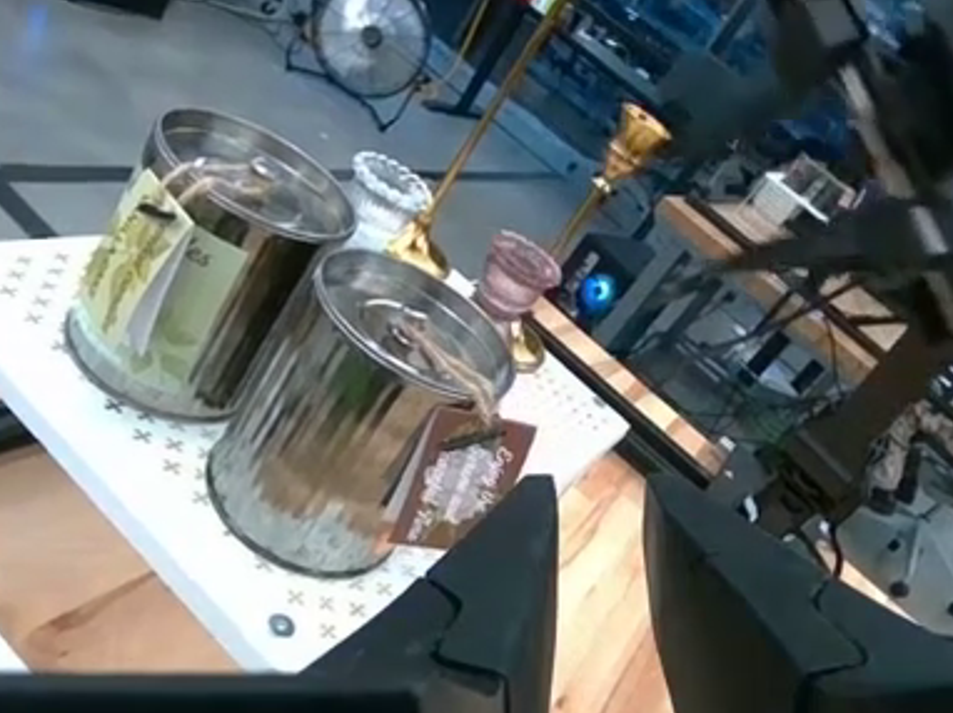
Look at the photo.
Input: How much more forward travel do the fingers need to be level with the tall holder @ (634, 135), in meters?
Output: 0.365 meters or so.
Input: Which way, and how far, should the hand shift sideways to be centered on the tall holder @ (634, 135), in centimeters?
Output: About 4.5 centimeters to the right.
